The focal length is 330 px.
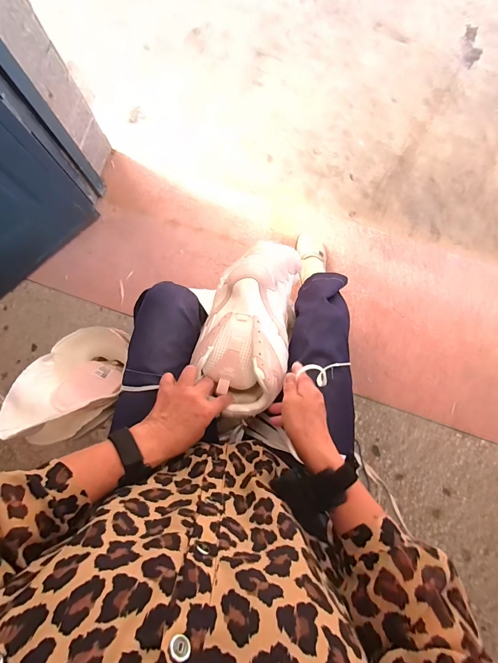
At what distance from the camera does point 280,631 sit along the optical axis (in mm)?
201

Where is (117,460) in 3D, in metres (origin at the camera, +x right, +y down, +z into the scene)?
(-0.140, 0.138, 0.349)

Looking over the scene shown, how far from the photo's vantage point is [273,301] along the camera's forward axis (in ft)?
1.715

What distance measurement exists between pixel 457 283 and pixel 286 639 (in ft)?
3.420

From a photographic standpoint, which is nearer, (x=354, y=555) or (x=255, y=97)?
(x=354, y=555)

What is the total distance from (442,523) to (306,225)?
0.912 meters

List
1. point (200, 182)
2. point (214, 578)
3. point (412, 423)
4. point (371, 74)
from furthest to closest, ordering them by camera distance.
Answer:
point (371, 74)
point (200, 182)
point (412, 423)
point (214, 578)

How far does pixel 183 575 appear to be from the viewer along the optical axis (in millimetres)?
225

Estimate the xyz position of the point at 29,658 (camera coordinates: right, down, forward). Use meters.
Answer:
(-0.114, 0.170, 0.170)

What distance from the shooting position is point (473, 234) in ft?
3.405

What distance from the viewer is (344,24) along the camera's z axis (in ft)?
4.035

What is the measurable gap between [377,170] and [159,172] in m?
0.707

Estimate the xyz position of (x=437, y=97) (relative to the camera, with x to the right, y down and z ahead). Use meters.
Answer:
(0.659, -0.821, 1.142)

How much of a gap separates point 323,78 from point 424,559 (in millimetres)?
1416

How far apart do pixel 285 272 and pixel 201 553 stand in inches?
16.97

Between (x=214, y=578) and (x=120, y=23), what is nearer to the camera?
(x=214, y=578)

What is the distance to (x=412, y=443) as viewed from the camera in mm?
899

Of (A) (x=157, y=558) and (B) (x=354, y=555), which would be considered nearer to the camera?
(A) (x=157, y=558)

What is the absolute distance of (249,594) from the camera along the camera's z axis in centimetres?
21.9

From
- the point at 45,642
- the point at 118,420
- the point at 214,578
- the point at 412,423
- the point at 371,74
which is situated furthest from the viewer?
the point at 371,74

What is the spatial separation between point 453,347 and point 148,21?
62.08 inches

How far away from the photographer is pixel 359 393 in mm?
914

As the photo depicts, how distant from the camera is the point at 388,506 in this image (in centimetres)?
87.0
